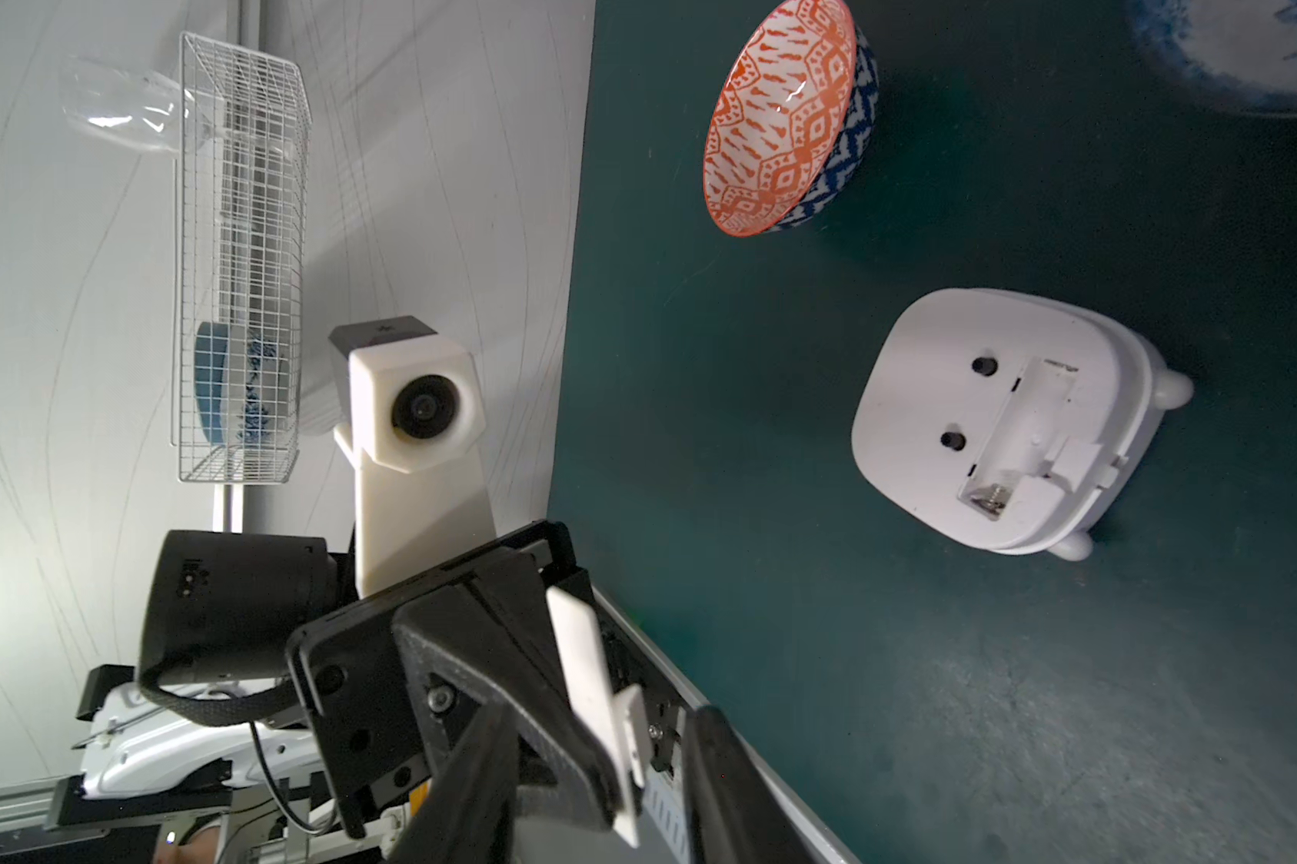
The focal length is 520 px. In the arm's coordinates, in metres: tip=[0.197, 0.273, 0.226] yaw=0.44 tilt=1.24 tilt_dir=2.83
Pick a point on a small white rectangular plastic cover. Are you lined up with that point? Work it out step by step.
Small white rectangular plastic cover: at (587, 680)
Going straight down, the gripper lands at: (635, 732)
Gap right in the picture ≈ -0.008 m
Gap up in the picture ≈ 0.008 m
Picture right, in the arm's axes = (cos(yaw), sin(yaw)) = (cos(0.44), sin(0.44)) = (0.905, 0.426)
Picture up, in the arm's axes = (-sin(yaw), cos(yaw)) = (-0.426, 0.905)
Move = gap right · picture right + gap up · picture up = -0.008 · (0.905, 0.426) + 0.008 · (-0.426, 0.905) = (-0.011, 0.004) m
Goal = tip + move = (0.197, 0.273) + (-0.011, 0.004) = (0.186, 0.277) m
Distance to move = √((-0.011)² + 0.004²) = 0.012 m
Lined up (within 0.02 m)? 0.012 < 0.02, so yes
